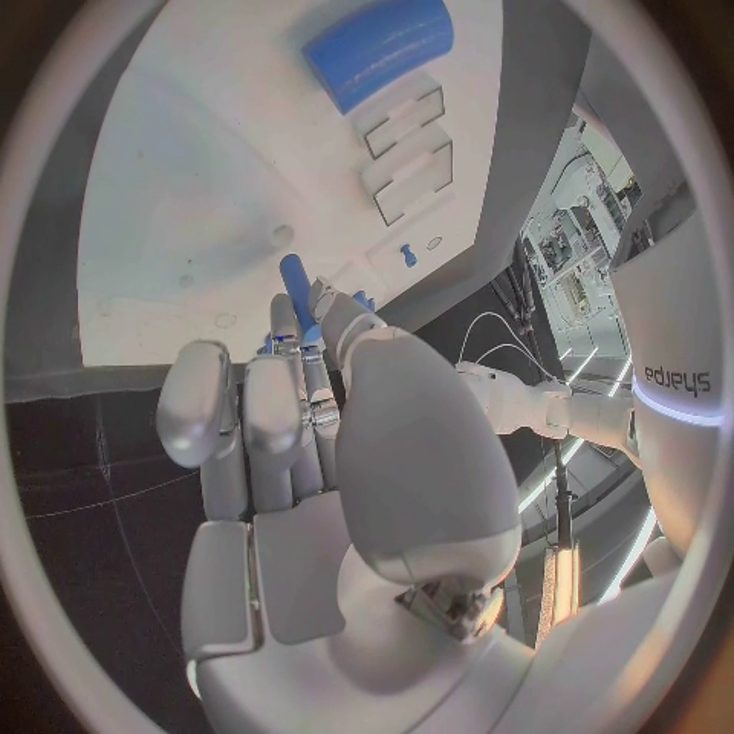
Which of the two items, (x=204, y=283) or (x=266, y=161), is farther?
(x=204, y=283)

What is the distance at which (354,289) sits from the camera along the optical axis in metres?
0.267

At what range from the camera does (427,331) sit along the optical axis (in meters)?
0.735

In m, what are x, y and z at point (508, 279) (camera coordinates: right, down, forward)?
(0.578, -0.271, 0.653)

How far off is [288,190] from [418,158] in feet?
0.299

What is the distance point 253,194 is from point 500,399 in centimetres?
42.2

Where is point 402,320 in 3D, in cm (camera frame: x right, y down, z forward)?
(11.2, -9.5, 52.7)

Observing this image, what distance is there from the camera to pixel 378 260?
0.234 meters

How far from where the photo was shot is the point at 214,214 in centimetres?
9.9

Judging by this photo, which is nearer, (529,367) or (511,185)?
(511,185)

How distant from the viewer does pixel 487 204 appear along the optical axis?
21.8 cm

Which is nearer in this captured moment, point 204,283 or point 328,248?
point 204,283

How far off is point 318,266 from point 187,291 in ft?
0.412

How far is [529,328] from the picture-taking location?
590 mm

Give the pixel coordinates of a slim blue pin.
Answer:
[298, 292]

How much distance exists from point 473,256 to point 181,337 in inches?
19.25

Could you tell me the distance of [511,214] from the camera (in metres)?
0.270

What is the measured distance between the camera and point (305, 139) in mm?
90
